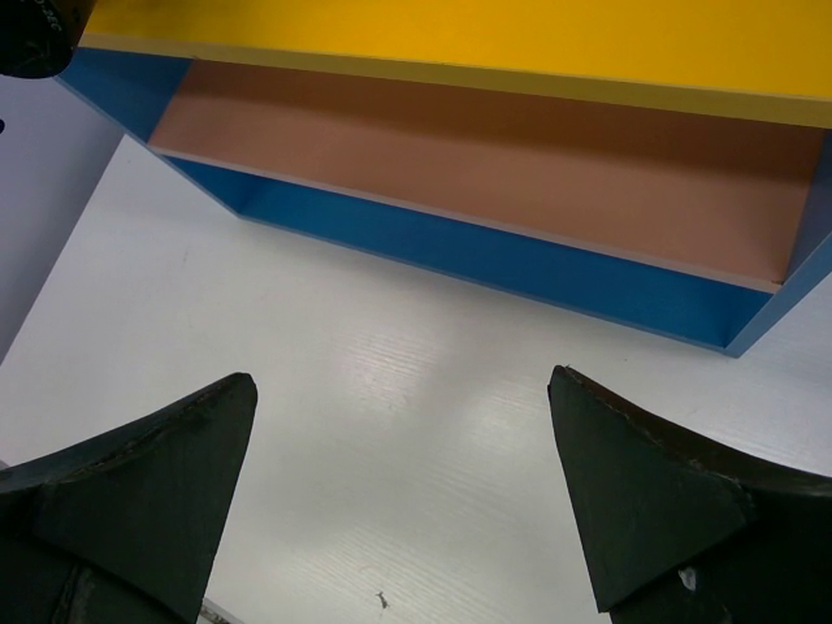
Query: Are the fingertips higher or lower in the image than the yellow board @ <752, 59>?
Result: lower
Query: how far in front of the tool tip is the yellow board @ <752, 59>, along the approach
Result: about 8 centimetres
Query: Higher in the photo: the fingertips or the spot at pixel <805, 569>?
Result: the fingertips
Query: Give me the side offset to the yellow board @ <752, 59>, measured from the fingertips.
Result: right: 11 centimetres
